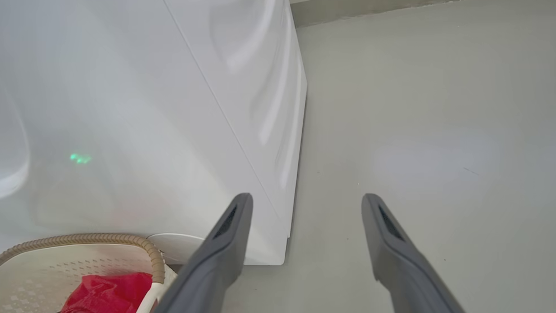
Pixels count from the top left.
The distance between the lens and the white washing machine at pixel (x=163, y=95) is 0.174 metres.
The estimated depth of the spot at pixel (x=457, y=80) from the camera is 0.572 metres.
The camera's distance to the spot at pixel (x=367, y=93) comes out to 0.628 metres.
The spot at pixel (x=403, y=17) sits 0.814 metres from the camera.
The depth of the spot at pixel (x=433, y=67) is 0.624 metres.
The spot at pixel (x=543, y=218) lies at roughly 0.339 metres from the camera.
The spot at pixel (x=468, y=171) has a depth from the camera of 0.421 metres.
